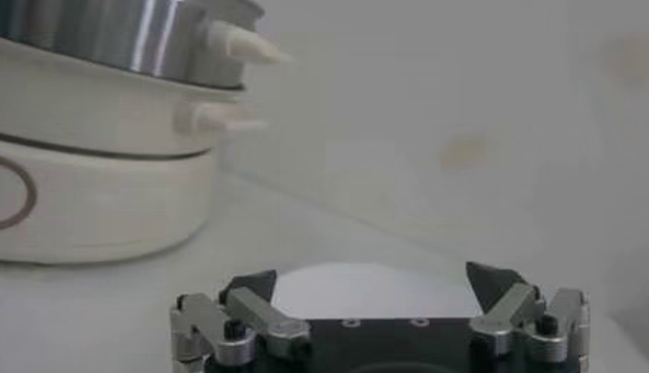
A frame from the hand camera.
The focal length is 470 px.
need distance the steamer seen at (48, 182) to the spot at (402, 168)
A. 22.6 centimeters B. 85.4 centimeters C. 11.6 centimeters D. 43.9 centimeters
D
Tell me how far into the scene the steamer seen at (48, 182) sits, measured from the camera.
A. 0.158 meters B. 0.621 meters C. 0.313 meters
C
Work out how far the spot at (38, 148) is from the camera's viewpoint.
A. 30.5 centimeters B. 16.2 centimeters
A
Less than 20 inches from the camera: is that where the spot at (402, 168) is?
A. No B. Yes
A
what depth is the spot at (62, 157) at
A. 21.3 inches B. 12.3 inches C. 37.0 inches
B
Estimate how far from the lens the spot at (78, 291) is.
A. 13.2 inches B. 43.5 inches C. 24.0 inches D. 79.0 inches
A
